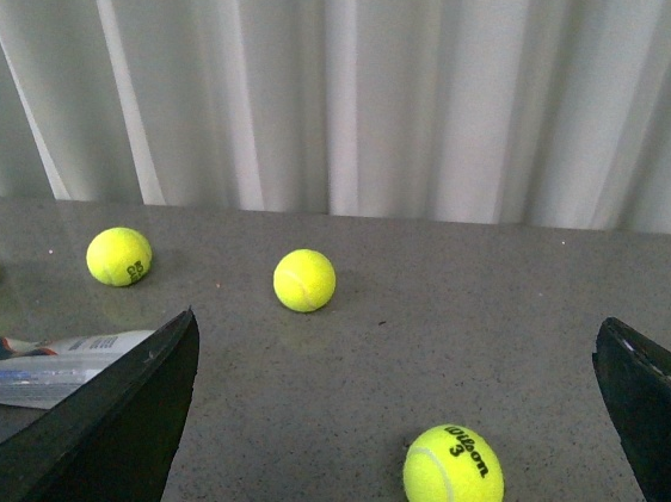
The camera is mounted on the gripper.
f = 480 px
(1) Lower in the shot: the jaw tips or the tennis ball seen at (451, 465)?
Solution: the tennis ball seen at (451, 465)
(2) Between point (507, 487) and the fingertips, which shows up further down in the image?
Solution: point (507, 487)
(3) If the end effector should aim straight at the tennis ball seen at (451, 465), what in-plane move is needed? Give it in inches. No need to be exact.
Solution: right by 2 in / down by 9 in
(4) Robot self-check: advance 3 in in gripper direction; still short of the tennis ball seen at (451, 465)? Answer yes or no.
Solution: yes
